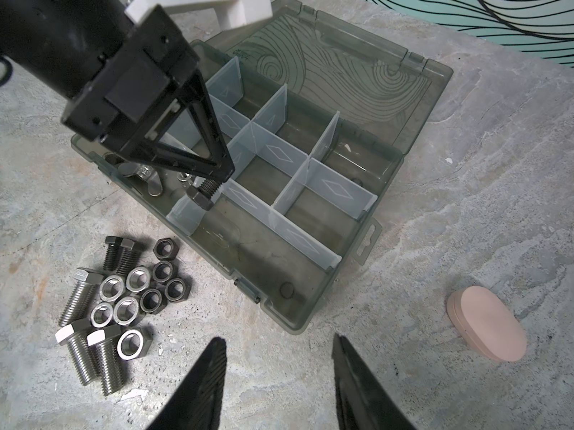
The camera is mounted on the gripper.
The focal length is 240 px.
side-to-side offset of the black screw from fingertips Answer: 5.4 cm left
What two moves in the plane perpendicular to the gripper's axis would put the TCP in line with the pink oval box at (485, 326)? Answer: 17.9 cm right, 8.8 cm down
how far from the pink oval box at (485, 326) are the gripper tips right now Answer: 21.4 cm
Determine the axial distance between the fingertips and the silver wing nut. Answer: 20.4 cm
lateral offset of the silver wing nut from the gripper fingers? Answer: 14.9 cm left
